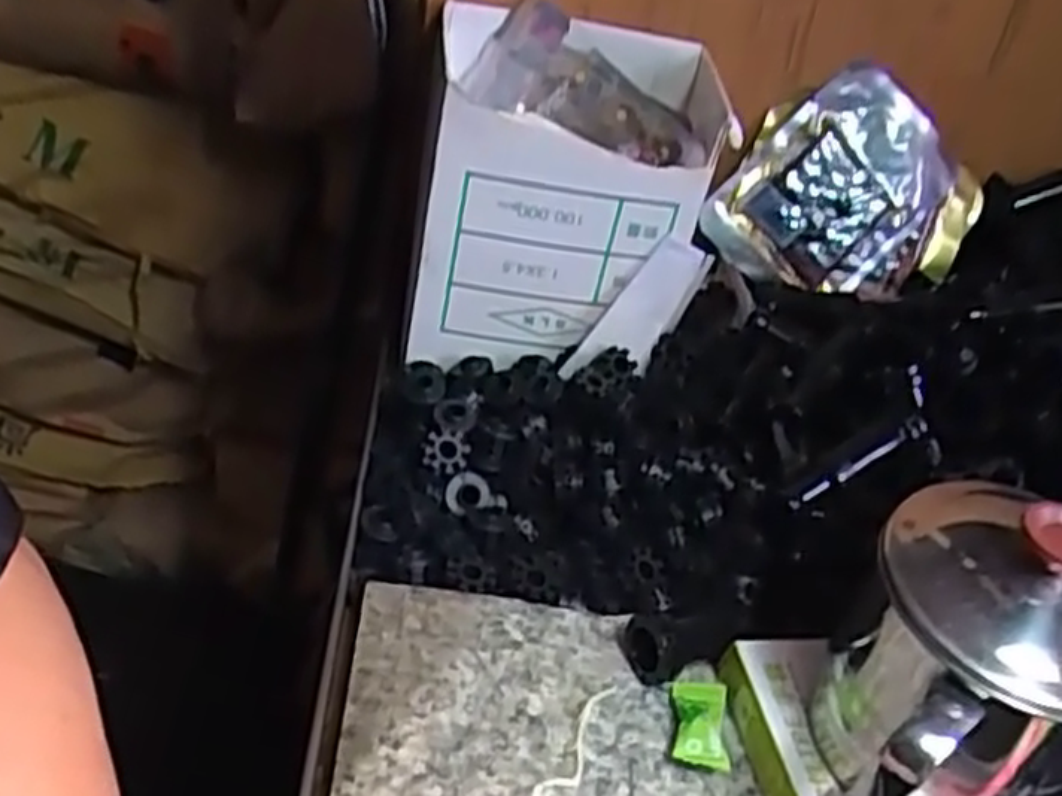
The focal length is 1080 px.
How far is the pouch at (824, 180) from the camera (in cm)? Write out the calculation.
Edge pixels: (890, 74), (749, 278)
Real size ~ 11.6 cm
Size in the image = sqrt((890 - 749)**2 + (278 - 74)**2) = 248 px
Depth = focal length * real size / size in the image = 1080 * 11.6 / 248 = 50.5 cm
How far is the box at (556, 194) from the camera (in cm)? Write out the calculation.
Edge pixels: (504, 7), (504, 368)
Real size ~ 16.1 cm
Size in the image = 368 - 7 = 361 px
Depth = focal length * real size / size in the image = 1080 * 16.1 / 361 = 48.2 cm
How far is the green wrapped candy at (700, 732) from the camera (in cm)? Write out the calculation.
Edge pixels: (700, 681), (700, 768)
Real size ~ 2.9 cm
Size in the image = 768 - 681 = 87 px
Depth = focal length * real size / size in the image = 1080 * 2.9 / 87 = 36.0 cm
